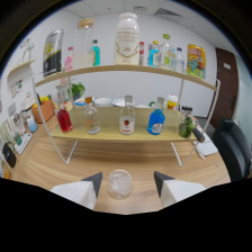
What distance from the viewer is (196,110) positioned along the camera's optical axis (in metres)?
2.21

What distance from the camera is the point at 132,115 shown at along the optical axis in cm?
22.7

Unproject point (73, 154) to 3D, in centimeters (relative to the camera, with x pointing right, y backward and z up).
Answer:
(-23.3, -38.1, -12.5)

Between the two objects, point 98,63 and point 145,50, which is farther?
point 145,50

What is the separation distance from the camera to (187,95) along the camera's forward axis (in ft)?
6.46

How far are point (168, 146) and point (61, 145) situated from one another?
21.01 inches

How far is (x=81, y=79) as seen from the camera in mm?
1780

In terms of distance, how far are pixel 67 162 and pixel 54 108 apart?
53.8cm

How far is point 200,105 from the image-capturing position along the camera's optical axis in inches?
82.58

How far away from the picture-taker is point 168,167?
0.35m

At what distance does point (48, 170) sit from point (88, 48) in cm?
45.5

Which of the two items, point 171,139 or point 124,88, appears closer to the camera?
point 171,139

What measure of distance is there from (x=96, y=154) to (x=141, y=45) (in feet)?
6.58

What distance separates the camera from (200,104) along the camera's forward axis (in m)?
2.08

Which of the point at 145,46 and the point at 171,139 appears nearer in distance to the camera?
the point at 171,139

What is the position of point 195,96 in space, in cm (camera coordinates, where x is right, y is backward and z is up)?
(177.2, -196.7, 78.4)

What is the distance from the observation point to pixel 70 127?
26.0 cm
